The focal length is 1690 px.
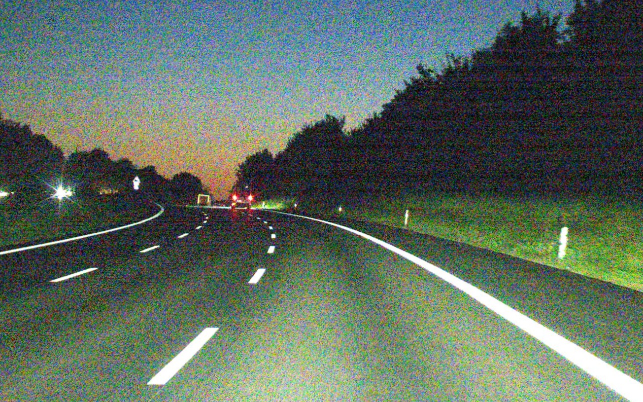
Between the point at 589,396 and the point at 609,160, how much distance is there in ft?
149

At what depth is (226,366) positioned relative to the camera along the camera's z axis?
1573 centimetres

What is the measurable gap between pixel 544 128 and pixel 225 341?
61.7m

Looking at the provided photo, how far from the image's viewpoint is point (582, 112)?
69.8m

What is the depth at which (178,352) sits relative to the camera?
17.1 m

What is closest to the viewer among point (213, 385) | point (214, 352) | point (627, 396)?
point (627, 396)

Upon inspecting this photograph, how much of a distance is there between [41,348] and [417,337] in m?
4.16

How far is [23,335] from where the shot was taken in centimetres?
1902

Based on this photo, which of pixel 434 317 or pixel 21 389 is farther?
pixel 434 317

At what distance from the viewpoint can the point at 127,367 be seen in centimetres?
1571

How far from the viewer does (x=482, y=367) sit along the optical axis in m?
15.7

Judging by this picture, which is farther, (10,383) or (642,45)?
(642,45)

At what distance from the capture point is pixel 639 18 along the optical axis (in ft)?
214

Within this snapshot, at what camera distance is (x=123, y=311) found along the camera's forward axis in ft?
77.1

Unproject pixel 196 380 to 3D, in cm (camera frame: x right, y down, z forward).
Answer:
(-107, 151, 1442)

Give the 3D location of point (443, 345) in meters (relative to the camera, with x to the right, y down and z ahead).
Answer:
(1.31, 1.54, 18.17)

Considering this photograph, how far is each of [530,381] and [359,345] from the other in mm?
3828

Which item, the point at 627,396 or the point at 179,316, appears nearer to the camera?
the point at 627,396

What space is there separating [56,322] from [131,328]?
154 centimetres

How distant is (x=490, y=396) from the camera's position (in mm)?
13361

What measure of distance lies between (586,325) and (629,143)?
36159 millimetres

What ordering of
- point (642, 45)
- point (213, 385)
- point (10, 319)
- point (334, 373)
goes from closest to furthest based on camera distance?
point (213, 385) → point (334, 373) → point (10, 319) → point (642, 45)

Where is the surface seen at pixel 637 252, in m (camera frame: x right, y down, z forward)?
(7.53, 1.23, 40.00)
